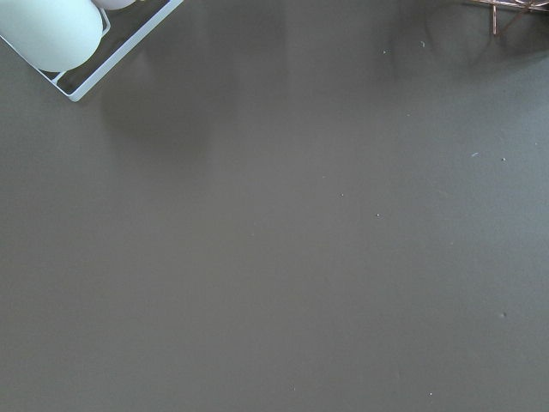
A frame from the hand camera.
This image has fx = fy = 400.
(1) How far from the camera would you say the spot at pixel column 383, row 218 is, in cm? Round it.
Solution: 41cm
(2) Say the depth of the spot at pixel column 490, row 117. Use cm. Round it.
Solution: 44cm
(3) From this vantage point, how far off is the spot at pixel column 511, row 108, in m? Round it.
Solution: 0.44m
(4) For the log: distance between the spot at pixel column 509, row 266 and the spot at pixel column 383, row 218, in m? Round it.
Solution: 0.14m
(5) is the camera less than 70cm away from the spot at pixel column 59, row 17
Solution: Yes
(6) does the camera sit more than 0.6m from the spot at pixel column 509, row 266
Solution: No
